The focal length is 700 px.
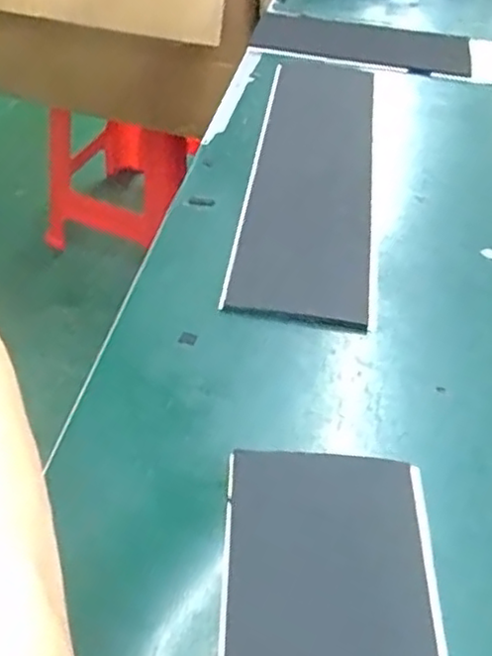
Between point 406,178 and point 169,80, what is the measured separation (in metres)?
0.57

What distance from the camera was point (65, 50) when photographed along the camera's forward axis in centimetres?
112.9

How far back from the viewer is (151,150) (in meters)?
1.55

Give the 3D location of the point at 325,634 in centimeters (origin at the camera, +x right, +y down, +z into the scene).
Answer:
(3.8, 14.7, 34.5)

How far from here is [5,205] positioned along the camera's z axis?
1918 millimetres

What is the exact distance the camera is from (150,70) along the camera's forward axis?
109.1 centimetres

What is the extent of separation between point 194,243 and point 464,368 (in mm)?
228

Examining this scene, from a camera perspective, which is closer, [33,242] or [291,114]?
[291,114]

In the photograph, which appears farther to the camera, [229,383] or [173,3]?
[173,3]

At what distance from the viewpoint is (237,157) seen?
0.64 meters

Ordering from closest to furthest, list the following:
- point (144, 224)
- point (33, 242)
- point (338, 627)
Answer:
1. point (338, 627)
2. point (144, 224)
3. point (33, 242)

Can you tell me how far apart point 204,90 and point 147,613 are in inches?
35.27

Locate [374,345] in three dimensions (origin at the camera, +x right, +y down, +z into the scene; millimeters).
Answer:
(89, 12, 484)

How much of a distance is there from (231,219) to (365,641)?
0.35m

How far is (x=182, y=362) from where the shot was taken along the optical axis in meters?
0.47

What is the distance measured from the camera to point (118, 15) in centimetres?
105.5

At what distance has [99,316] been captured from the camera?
1.70 m

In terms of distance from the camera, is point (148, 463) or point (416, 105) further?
point (416, 105)

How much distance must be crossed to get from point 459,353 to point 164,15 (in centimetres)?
79.9

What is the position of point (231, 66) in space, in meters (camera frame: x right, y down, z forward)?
(-0.024, -0.423, 1.102)

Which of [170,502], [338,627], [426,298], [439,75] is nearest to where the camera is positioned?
[338,627]

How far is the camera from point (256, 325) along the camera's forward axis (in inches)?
19.37

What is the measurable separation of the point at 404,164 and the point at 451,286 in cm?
19.3
